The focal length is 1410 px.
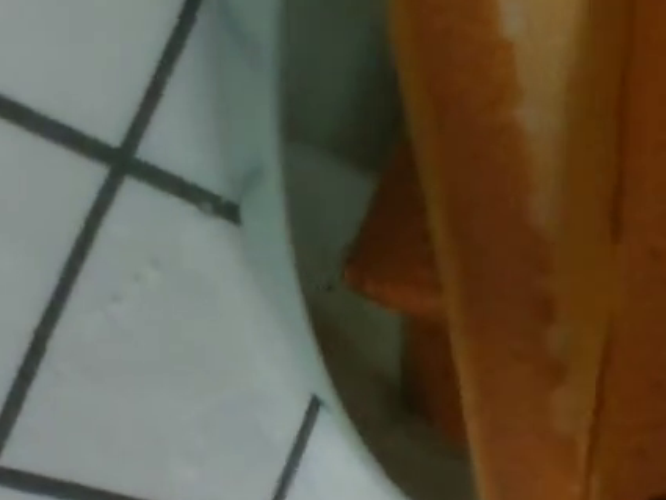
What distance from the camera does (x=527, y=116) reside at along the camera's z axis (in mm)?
115

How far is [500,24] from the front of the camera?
11.4 cm

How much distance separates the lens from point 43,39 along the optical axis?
0.494ft

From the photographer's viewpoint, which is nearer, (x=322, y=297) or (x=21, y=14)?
(x=21, y=14)

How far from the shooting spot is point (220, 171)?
0.173 metres

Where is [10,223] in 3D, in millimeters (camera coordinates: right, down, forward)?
(-36, -3, 155)

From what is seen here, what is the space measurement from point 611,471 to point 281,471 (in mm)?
87

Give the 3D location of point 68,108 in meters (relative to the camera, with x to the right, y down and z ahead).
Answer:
(-0.029, -0.016, 0.155)

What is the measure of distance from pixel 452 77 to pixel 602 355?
2.6cm

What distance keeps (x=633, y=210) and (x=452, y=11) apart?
0.070ft

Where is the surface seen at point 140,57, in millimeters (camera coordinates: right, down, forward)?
(-22, -22, 160)

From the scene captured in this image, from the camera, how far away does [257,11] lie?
16.5cm

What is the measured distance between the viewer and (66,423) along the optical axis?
0.553 ft

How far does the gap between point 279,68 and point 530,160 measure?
56mm

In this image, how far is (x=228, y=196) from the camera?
175mm

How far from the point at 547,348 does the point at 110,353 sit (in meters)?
0.068

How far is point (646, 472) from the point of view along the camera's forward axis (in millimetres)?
113

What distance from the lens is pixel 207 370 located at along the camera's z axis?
18.1 centimetres
